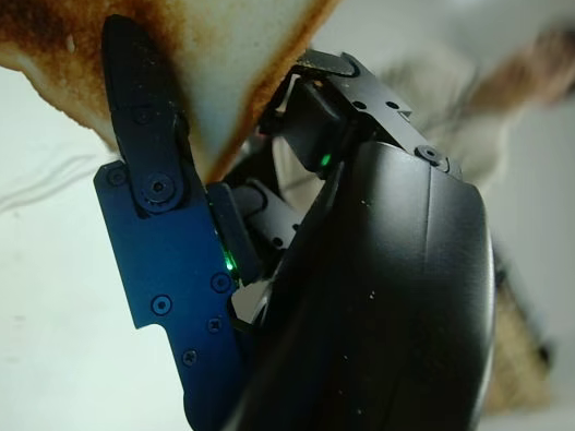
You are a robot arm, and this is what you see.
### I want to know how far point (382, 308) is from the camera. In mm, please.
~57 mm.

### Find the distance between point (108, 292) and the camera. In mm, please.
~423 mm.

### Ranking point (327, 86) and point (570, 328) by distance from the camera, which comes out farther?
Point (570, 328).

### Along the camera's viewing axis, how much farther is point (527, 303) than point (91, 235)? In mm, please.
~2402 mm.

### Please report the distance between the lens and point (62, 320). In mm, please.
~354 mm.

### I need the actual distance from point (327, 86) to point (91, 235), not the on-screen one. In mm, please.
~446 mm.

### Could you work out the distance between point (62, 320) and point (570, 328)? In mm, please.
~3560 mm.

